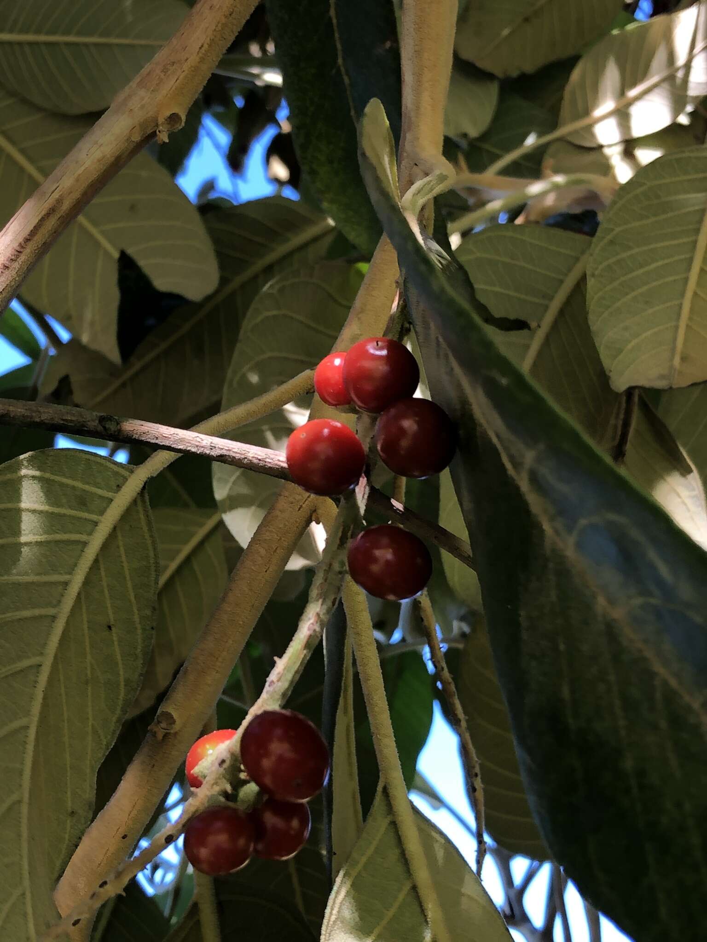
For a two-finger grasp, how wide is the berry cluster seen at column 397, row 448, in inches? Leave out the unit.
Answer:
0.8
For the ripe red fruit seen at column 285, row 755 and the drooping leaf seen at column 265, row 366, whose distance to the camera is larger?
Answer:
drooping leaf
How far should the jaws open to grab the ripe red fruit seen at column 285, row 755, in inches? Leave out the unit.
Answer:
0.4
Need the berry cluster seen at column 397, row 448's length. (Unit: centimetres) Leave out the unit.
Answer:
3.0
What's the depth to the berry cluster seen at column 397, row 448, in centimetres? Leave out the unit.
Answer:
14.3
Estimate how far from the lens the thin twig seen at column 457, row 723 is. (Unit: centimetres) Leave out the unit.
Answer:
19.4
